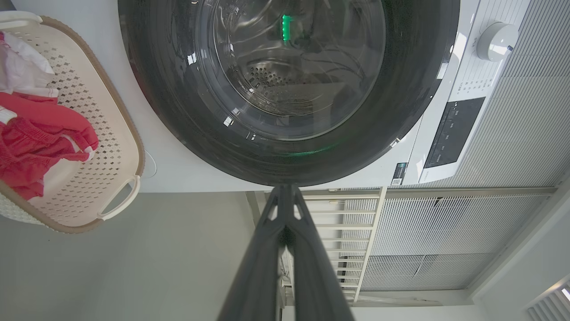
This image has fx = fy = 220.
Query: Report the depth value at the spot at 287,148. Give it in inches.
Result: 18.2
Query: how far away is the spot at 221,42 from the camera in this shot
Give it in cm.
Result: 35.8
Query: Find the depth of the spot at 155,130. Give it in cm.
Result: 43.4
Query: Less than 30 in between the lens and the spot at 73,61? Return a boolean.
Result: True
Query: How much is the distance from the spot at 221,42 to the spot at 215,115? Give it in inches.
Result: 5.0
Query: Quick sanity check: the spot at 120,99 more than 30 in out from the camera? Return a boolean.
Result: False
